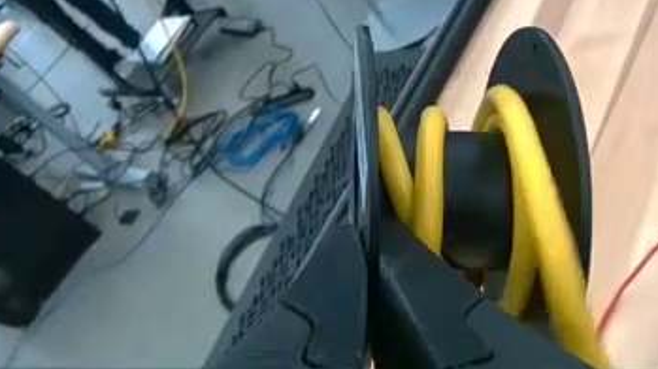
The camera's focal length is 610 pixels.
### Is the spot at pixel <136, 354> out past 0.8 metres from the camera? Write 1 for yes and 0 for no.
1

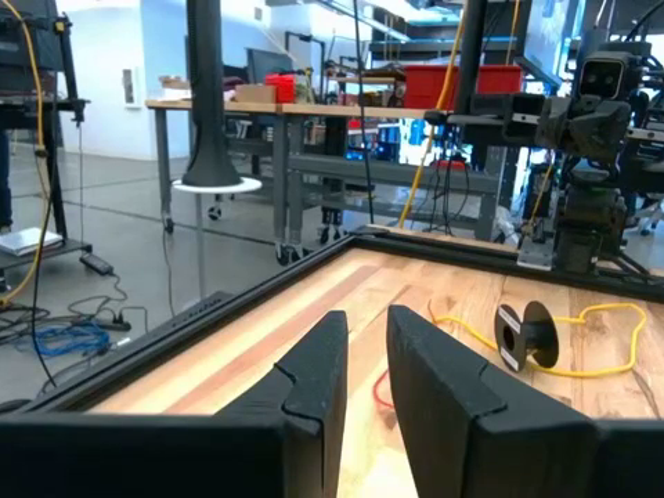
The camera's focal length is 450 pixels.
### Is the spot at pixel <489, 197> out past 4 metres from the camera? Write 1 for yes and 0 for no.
0

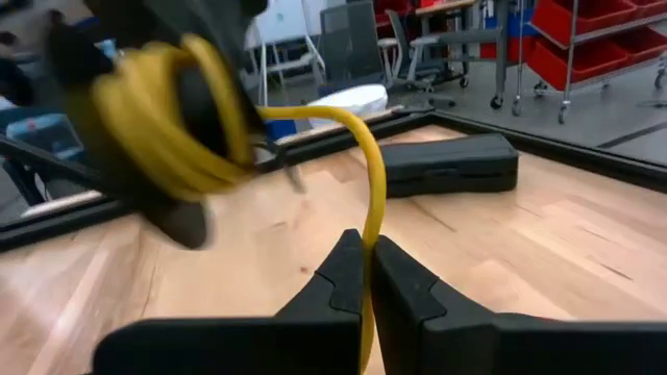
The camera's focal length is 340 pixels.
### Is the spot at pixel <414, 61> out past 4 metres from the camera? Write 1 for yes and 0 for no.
0

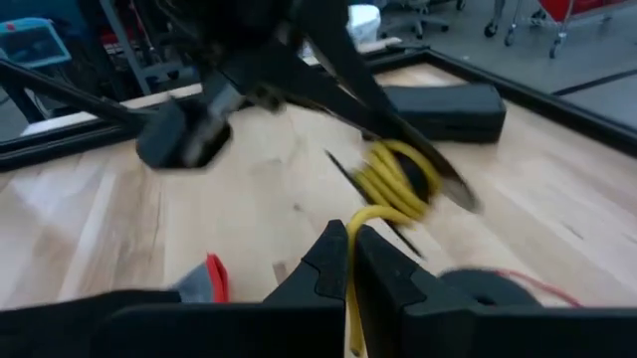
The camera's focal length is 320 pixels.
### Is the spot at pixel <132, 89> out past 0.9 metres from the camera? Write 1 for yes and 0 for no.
1

